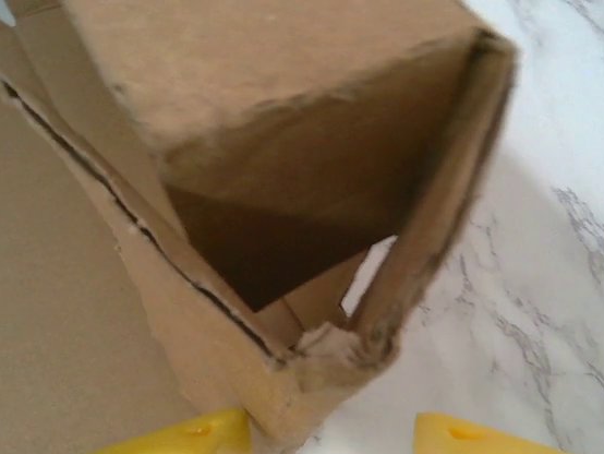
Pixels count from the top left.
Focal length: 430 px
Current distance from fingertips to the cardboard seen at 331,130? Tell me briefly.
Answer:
Measured from the fingertips, the cardboard seen at 331,130 is 0.065 meters away.
